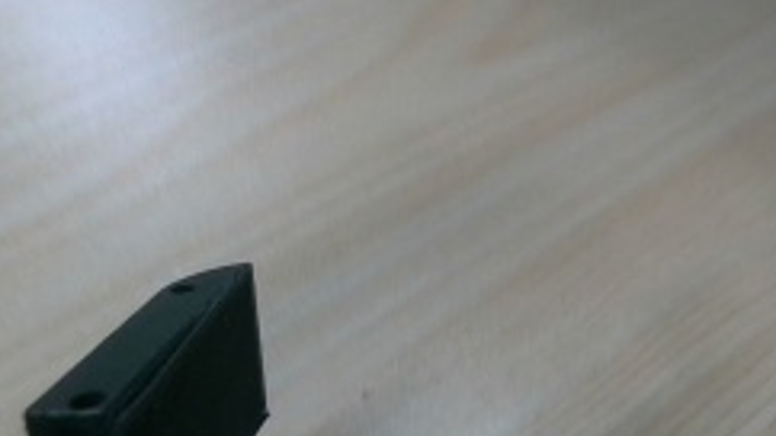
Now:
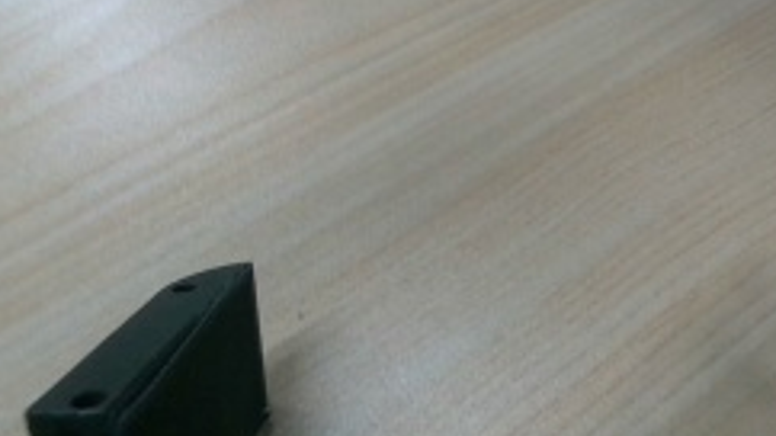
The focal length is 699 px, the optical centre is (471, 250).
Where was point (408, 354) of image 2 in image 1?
[460, 430]
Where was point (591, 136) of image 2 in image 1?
[615, 231]
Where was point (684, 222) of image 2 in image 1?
[700, 311]
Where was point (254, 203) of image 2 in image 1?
[318, 291]
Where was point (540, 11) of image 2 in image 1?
[566, 115]
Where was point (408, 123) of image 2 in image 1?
[453, 218]
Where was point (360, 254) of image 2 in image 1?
[414, 339]
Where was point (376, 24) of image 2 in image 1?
[421, 126]
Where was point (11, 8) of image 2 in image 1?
[93, 107]
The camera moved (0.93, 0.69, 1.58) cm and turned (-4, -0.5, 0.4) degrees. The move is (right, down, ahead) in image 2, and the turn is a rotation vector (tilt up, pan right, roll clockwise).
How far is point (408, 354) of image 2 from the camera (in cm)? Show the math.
In image 1: (460, 430)
Lens distortion: small
Without the rotation = (460, 430) rotated by (4, 0.5, -0.4) degrees = (467, 379)
Parallax in x = 467 − 408 = 59 px
Pixels from centre = 467 − 471 = -4 px
Depth = (focal length × move right − pixels from centre × move ahead) / parallax = (699 × 0.93 − (-4) × 1.58) / 59 = (650.07 − (-6.32)) / 59 = 656.39 / 59 = 11.1 cm
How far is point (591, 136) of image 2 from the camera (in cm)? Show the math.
In image 1: (615, 231)
Lens distortion: small
Without the rotation = (615, 231) rotated by (4, 0.5, -0.4) degrees = (622, 181)
Parallax in y = 181 − 136 = 45 px
Pixels from centre = 181 − 250 = -69 px
Depth = (focal length × move down − pixels from centre × move ahead) / parallax = (699 × 0.69 − (-69) × 1.58) / 45 = (482.31 − (-109.02)) / 45 = 591.33 / 45 = 13.1 cm
